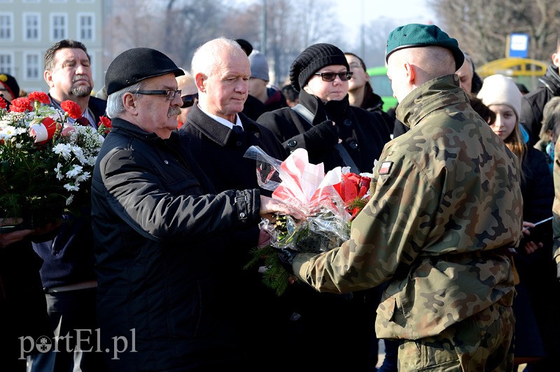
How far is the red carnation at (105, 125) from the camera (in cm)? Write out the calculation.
Edges: (104, 115), (104, 133)
Real size ~ 11.1 cm
Size in the image = 133 - 115 = 18 px
Focal length ~ 710 px
Depth = focal length * real size / size in the image = 710 * 11.1 / 18 = 437.8 cm
